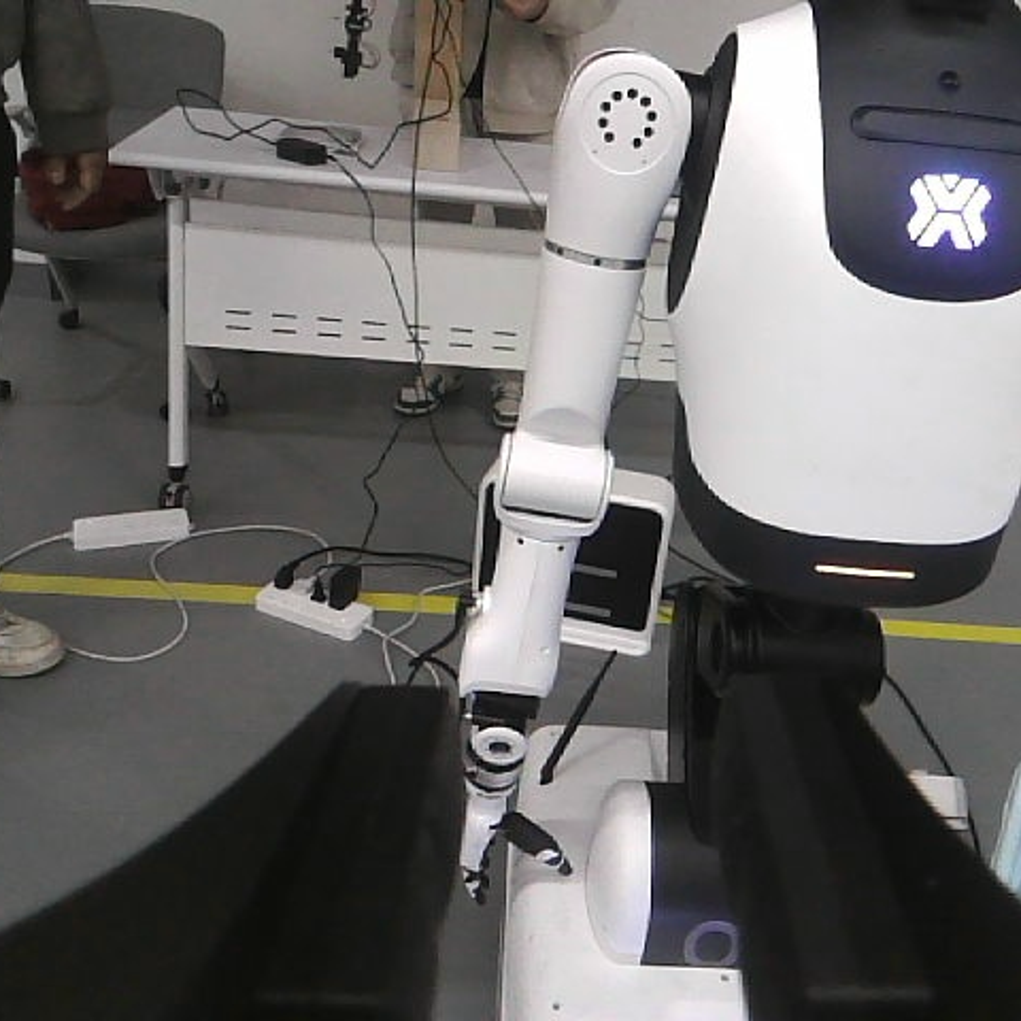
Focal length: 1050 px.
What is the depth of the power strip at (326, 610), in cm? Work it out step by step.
True span ~ 22.2 cm
Endpoints: (263, 589), (368, 624)
Span in the image = sqrt((368 - 263)**2 + (624 - 589)**2) = 111 px
Depth = focal length * true span / span in the image = 1050 * 22.2 / 111 = 210.0 cm
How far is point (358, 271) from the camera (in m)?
2.26
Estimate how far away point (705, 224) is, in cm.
74.8
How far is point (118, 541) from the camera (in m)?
2.17
